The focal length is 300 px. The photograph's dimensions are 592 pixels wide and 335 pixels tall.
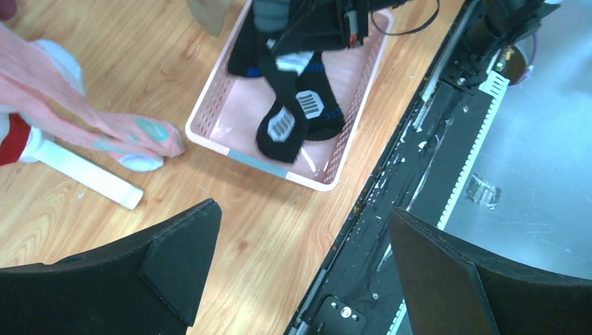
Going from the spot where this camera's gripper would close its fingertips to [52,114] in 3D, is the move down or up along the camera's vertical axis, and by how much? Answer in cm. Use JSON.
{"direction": "up", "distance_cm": 7.0}

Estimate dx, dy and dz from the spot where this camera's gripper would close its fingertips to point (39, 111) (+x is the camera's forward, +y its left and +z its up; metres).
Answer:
(0.115, 0.232, 0.071)

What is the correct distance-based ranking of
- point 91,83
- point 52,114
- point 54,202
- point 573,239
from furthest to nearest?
point 573,239 > point 91,83 > point 54,202 > point 52,114

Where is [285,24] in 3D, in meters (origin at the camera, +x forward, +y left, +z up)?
(0.314, 0.016, 0.154)

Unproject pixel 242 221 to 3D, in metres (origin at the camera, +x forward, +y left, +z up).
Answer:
(0.452, 0.088, -0.076)

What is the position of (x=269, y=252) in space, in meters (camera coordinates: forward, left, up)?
(0.448, 0.047, -0.121)

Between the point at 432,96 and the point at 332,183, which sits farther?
the point at 432,96

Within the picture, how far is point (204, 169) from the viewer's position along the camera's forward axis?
1.510 feet

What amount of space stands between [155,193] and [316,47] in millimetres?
311

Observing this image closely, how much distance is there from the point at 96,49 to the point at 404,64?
0.514 metres

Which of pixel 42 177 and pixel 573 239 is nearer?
pixel 42 177

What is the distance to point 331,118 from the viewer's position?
1.558ft

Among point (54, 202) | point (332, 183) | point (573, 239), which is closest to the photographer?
point (332, 183)

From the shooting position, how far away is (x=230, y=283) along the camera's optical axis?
434mm

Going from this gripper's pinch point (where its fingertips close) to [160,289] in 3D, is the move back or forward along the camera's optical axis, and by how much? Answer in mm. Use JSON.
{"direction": "back", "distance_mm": 60}

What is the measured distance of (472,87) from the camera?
53.1cm

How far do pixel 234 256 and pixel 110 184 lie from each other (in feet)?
0.664

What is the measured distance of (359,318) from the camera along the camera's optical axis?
437mm

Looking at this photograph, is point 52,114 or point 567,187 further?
point 567,187

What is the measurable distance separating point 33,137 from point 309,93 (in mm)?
397

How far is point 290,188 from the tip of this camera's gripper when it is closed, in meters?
0.320

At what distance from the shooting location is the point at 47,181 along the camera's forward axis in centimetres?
43.2

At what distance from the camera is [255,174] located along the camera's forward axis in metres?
0.467

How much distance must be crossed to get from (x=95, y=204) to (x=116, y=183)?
0.051 m

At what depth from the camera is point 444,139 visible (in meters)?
0.510

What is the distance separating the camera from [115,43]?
48.2cm

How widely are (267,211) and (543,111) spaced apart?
1.731 ft
